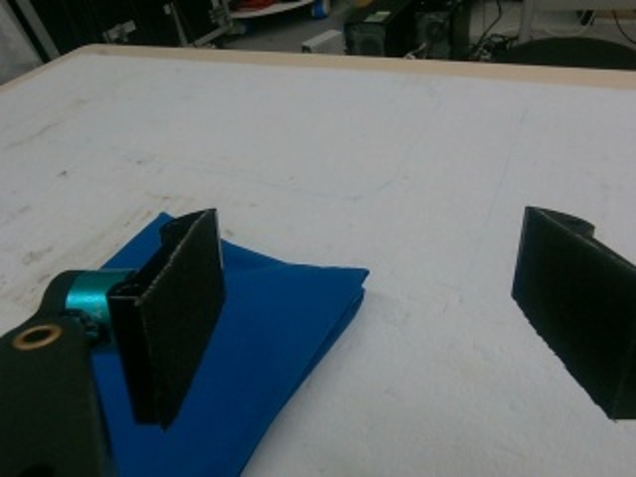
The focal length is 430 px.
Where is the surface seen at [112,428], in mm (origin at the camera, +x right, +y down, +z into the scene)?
(-94, 87, 198)

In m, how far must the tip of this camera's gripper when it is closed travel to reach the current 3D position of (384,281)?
0.136

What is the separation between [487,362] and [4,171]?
462mm

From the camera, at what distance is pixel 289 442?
188 millimetres

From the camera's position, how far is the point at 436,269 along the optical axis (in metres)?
0.245

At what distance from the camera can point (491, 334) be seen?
0.685 ft

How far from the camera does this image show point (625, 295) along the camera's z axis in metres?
0.072

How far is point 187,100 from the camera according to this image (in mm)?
475

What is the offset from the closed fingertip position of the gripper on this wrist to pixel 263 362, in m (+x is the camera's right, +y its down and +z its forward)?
(-0.037, 0.052, 0.098)

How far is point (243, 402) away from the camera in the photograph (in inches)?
7.80

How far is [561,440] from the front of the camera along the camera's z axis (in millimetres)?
169

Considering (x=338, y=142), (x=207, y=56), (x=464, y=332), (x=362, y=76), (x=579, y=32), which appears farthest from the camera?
(x=579, y=32)

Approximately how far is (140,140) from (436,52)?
144.1cm

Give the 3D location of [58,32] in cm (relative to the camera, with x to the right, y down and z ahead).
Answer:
(-104.9, -83.3, 175.0)

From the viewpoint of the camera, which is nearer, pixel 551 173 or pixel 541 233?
pixel 541 233

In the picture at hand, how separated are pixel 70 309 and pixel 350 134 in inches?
12.31

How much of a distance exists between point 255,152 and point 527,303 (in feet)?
0.986

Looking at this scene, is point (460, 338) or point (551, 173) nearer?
point (460, 338)

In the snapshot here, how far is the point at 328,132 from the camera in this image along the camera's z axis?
14.64 inches

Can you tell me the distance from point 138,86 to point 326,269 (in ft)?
1.382

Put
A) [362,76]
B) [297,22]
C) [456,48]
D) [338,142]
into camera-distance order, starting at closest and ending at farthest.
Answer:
[338,142], [362,76], [456,48], [297,22]

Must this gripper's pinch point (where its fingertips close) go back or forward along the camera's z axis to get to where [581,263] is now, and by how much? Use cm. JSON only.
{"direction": "back", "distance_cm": 3.0}

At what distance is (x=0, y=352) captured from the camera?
6.3 cm

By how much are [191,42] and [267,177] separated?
2344 mm

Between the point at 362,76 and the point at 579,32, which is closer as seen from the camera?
the point at 362,76

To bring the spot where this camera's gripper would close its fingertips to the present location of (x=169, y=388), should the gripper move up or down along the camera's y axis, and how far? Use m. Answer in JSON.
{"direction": "down", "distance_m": 0.018}

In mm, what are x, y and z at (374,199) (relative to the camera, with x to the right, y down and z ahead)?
(39, -27, 298)
